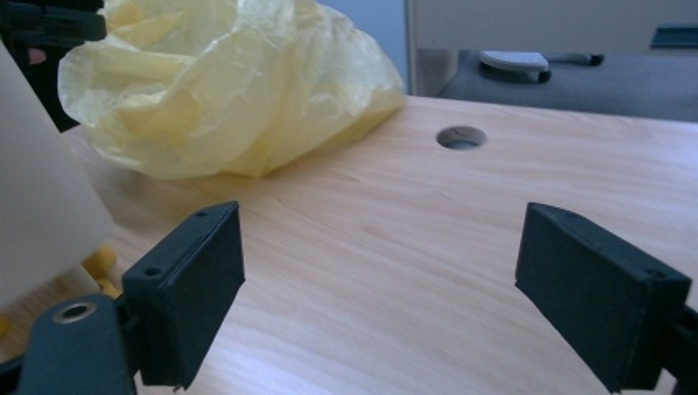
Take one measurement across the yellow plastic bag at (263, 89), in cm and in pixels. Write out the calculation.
True span ≈ 33.5 cm
Opposite edges: (60, 89), (402, 89)
Apparent span = 402 − 60 = 342 px
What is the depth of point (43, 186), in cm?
16.3
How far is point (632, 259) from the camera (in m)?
0.07
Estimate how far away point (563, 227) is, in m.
0.08
